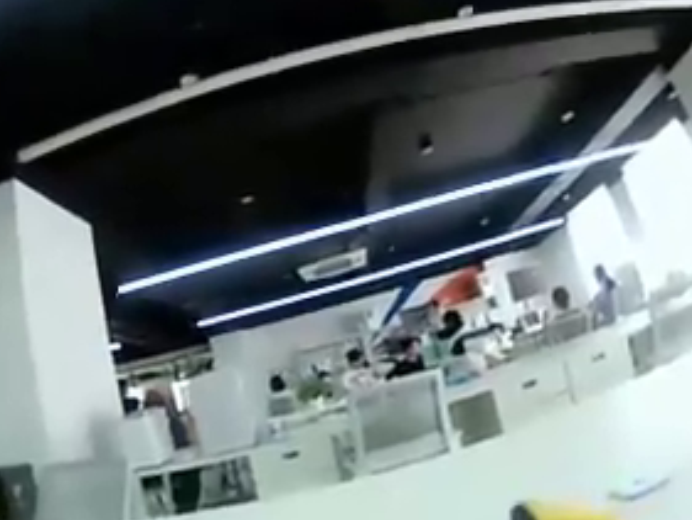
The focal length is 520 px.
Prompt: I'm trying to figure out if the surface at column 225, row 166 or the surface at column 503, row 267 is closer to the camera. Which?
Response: surface at column 225, row 166

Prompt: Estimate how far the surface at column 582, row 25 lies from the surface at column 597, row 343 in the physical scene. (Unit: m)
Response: 2.36

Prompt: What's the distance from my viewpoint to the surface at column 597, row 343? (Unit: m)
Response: 2.67

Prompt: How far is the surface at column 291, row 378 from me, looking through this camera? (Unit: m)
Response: 4.83

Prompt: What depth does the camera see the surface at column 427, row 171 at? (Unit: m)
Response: 4.83

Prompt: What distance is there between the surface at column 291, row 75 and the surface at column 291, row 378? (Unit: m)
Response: 2.87

